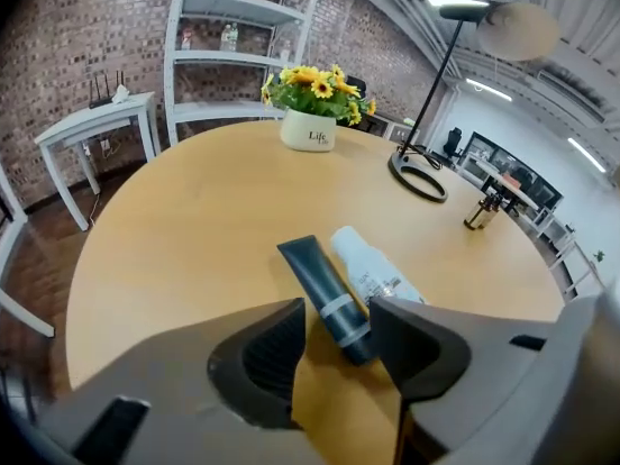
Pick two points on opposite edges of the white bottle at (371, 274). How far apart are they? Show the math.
Physical size ≈ 3.6 cm
Edges: (355, 291), (388, 259)
Apparent size = √((388 − 355)² + (291 − 259)²) = 46 px
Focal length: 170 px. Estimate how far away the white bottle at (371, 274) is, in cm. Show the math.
Depth = focal length × physical size ÷ apparent size = 170 × 3.6 ÷ 46 = 13.3 cm
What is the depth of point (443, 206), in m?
0.331
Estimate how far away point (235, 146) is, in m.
0.302
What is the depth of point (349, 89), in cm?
30.3
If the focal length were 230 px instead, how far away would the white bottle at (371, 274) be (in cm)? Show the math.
Depth = focal length × physical size ÷ apparent size = 230 × 3.6 ÷ 46 = 18.0 cm
